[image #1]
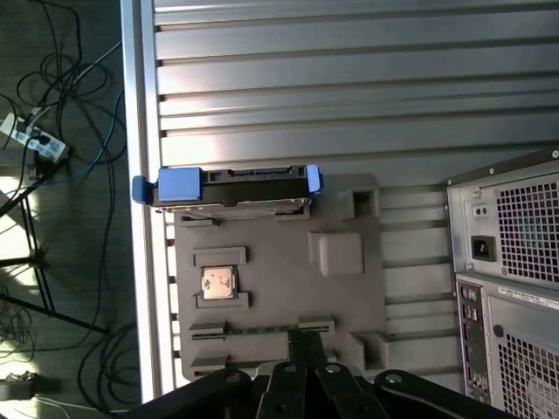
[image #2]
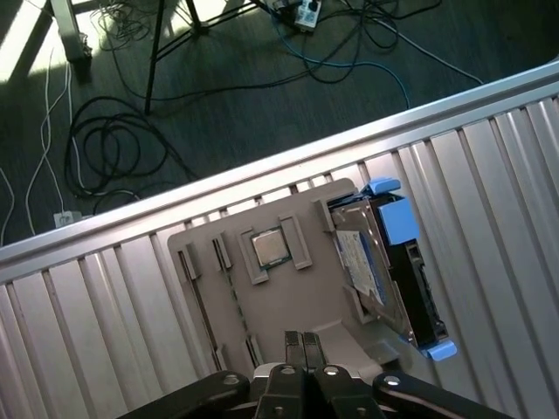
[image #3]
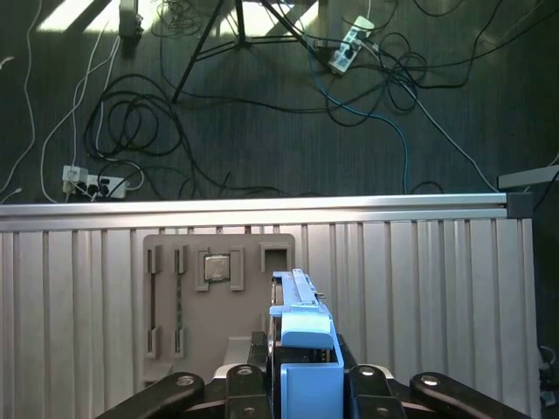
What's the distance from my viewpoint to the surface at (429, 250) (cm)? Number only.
50
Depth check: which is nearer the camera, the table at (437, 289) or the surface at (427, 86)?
table at (437, 289)
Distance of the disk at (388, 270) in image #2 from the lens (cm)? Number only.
22
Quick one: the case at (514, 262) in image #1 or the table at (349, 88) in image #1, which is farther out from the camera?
table
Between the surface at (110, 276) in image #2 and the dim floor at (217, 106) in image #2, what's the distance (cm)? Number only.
96
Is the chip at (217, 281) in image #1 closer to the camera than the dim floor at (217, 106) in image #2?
Yep
